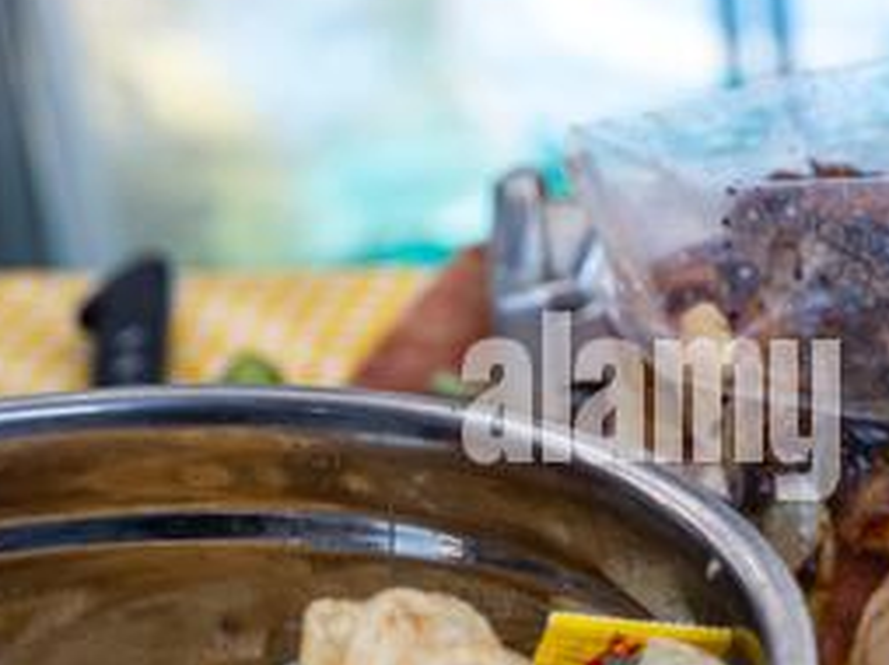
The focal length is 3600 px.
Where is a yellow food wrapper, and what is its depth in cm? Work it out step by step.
Pixel: (614, 649)
Opposite edges: (537, 656), (740, 635)
Size in pixels = √((740 - 537)² + (656 - 635)²) = 204 px
Actual size ≈ 4.5 cm
Distance = focal length · actual size / size in pixels = 3600 · 4.5 / 204 = 79.4 cm
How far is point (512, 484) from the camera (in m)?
0.810
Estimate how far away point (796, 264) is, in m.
0.885
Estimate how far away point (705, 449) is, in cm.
86.1
